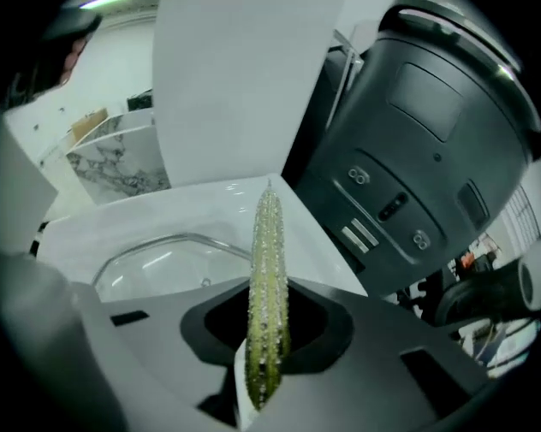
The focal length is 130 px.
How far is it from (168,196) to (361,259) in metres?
0.525

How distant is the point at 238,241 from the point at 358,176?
1.093 feet

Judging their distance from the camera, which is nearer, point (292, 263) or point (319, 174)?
point (292, 263)

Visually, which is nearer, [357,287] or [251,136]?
[357,287]

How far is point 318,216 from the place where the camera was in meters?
0.444

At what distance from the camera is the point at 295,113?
198 millimetres

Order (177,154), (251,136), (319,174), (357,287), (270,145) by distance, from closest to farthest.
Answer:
1. (357,287)
2. (177,154)
3. (251,136)
4. (270,145)
5. (319,174)

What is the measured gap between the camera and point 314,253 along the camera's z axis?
17.5 centimetres

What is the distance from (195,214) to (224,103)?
0.554 ft

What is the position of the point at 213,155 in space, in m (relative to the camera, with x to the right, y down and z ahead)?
(-0.099, -0.106, 0.202)

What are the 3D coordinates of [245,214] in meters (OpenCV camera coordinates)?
(-0.040, -0.003, 0.200)

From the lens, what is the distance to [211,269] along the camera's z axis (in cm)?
14.8

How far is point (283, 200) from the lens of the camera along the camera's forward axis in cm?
22.6

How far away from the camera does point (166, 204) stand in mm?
169

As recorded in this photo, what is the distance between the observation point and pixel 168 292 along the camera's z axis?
4.68 inches

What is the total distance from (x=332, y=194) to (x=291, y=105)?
0.910ft

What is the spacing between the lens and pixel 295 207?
217 mm
